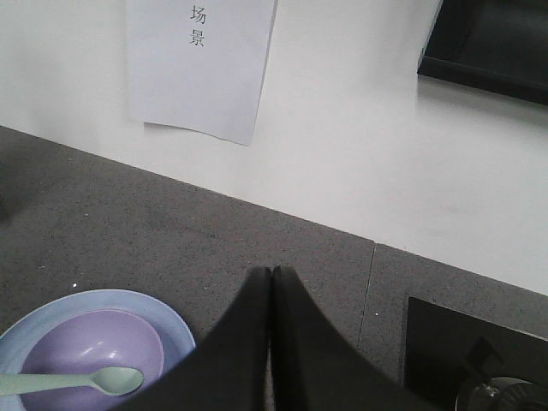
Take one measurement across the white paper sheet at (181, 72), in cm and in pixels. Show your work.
Actual span ≈ 21.4 cm
Opposite edges: (129, 72), (264, 72)
Apparent span = 264 - 129 = 135 px
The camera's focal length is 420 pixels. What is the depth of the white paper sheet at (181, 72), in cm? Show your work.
Depth = focal length * actual span / apparent span = 420 * 21.4 / 135 = 66.6 cm
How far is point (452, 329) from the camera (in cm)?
59.4
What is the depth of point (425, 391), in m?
0.512
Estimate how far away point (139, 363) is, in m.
0.471
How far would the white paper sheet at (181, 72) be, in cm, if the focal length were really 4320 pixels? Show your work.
Depth = focal length * actual span / apparent span = 4320 * 21.4 / 135 = 684.8 cm
